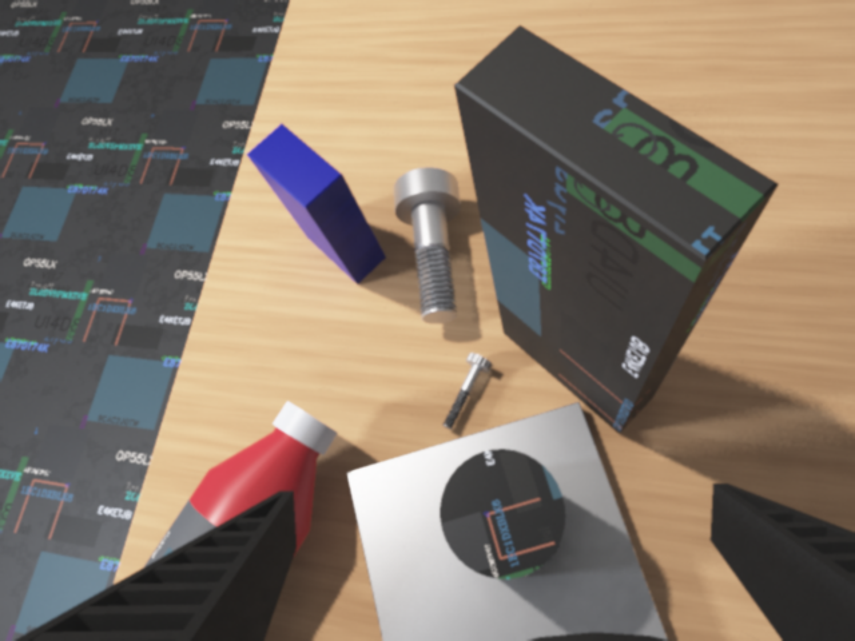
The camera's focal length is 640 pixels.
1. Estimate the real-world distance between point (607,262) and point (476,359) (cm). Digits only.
16.0
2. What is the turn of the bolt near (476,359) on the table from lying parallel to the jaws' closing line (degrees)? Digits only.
61
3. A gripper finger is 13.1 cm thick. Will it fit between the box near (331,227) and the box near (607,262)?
No.
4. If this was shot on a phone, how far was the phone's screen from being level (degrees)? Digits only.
24
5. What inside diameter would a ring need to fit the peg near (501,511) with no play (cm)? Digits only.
4.8
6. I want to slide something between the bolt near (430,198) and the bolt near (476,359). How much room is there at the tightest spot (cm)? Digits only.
2.0
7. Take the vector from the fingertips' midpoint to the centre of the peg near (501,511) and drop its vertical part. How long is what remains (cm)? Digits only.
1.1
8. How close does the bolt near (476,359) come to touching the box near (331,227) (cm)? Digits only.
8.1
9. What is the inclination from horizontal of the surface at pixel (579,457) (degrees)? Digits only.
0
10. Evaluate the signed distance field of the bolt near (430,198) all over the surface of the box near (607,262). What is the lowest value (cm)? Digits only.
2.4
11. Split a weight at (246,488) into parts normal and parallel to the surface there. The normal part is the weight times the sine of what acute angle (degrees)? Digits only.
62
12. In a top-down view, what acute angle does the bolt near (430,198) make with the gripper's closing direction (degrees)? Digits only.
86
